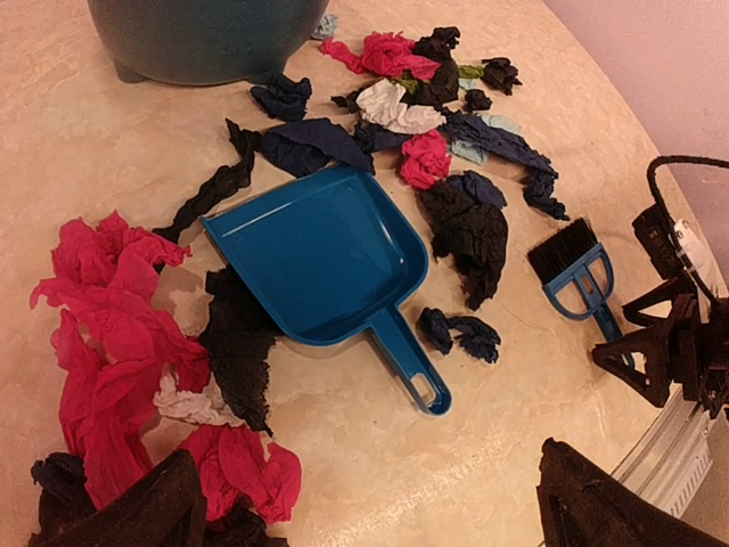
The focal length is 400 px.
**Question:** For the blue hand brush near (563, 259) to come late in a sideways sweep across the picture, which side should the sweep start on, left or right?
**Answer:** left

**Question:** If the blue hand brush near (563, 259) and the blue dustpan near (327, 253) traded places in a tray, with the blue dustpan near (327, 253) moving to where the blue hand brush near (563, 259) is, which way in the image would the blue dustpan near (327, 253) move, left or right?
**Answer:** right

